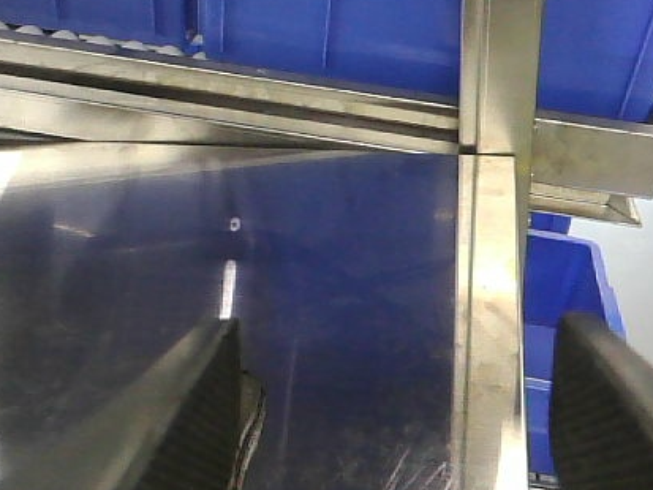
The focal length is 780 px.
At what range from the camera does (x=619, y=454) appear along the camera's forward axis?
3.65 inches

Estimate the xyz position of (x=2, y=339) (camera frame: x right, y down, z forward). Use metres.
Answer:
(-0.200, 0.057, 0.517)

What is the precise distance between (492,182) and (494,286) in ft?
0.453

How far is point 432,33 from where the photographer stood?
0.724 meters

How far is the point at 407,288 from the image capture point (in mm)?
533

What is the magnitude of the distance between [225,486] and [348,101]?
63.6 cm

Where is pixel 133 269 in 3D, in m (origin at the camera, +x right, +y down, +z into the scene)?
(-0.134, 0.016, 0.569)

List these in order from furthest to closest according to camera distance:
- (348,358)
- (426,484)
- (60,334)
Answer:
(60,334) > (348,358) > (426,484)

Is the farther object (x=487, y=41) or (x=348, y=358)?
(x=487, y=41)

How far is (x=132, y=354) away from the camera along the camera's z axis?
1.630 ft

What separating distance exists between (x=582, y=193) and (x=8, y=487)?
75.7cm

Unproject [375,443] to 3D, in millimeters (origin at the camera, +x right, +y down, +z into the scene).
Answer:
(27, 105, 427)

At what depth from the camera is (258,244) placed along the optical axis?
58.7 centimetres

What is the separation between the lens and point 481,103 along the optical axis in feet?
2.146

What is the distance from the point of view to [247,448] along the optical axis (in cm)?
42.9

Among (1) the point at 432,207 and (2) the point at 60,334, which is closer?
(2) the point at 60,334

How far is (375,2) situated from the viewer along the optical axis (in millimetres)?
715

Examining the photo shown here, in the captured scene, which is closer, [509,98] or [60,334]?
[60,334]

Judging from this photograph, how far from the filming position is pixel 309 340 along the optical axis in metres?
0.497

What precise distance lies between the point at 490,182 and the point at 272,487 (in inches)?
12.92

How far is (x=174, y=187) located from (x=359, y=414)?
29.4 centimetres

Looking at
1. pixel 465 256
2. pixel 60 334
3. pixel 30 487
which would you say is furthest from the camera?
pixel 465 256

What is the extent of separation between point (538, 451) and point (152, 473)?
3.642 feet
